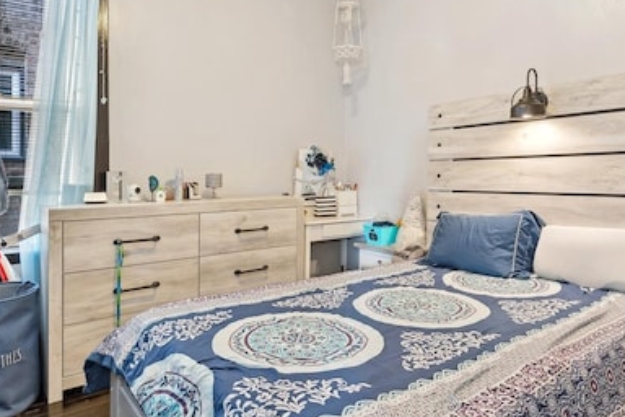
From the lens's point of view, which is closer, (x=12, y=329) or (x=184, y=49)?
(x=12, y=329)

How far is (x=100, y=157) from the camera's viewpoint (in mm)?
2869

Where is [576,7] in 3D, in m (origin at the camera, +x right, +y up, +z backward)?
(1.50, 1.14, -2.53)

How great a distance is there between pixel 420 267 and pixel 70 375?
1.98 m

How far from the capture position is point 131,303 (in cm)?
260

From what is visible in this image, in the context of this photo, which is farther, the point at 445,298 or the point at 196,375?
the point at 445,298

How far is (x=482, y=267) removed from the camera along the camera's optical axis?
2.46 m

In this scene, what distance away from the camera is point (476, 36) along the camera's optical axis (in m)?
3.03

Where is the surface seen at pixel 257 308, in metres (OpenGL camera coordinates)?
(-0.22, -0.40, -1.85)

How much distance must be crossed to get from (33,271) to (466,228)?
8.12 ft

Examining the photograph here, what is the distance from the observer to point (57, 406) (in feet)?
7.75

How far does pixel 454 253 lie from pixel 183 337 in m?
1.62

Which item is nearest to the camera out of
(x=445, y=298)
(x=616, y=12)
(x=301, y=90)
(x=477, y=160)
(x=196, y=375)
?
(x=196, y=375)

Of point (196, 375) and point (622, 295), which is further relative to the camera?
point (622, 295)

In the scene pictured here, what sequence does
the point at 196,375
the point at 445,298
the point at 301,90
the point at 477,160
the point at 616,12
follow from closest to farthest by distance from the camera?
1. the point at 196,375
2. the point at 445,298
3. the point at 616,12
4. the point at 477,160
5. the point at 301,90

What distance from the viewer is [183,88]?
3.21 meters

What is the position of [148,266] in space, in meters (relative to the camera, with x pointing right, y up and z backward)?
(-0.94, -0.33, -2.65)

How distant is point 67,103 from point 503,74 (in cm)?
269

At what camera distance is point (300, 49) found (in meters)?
3.79

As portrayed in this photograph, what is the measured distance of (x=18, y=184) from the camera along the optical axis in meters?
2.65

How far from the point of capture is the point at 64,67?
268 centimetres

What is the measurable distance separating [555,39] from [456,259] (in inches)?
55.9

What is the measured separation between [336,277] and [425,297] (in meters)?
0.51
